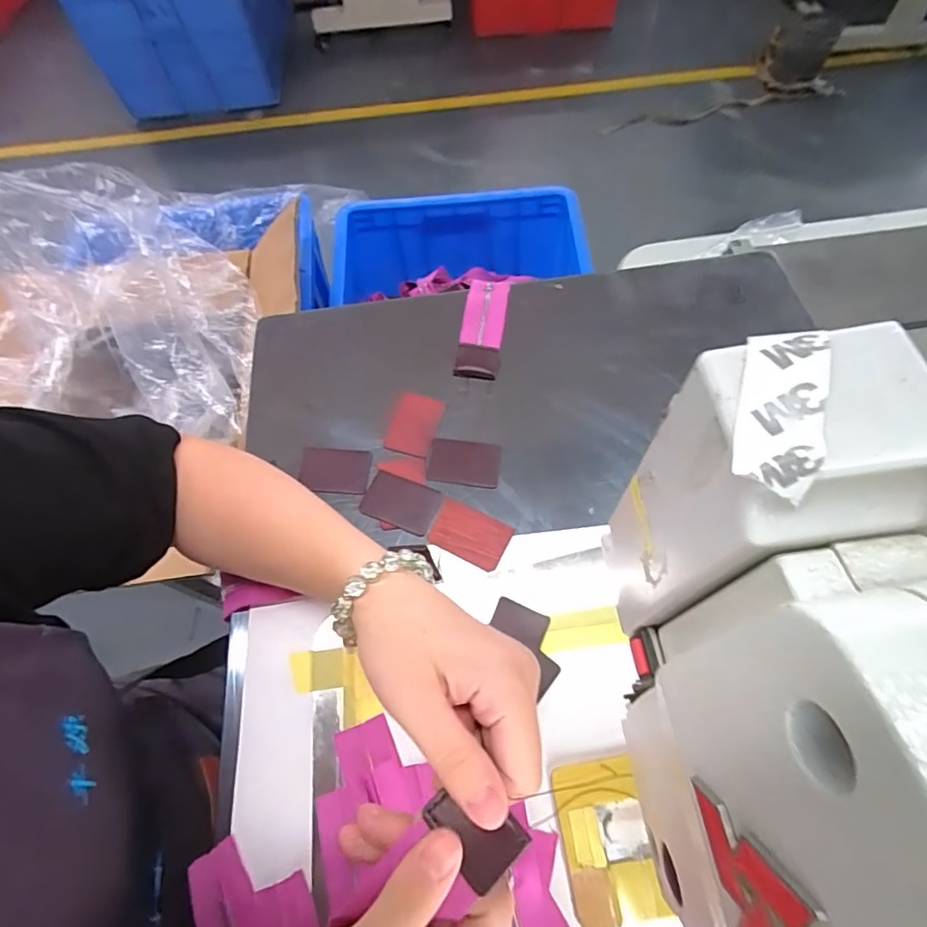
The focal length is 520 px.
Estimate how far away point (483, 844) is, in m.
0.195
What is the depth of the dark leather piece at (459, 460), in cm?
38.7
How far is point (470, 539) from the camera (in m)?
0.355
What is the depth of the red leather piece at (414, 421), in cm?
40.5
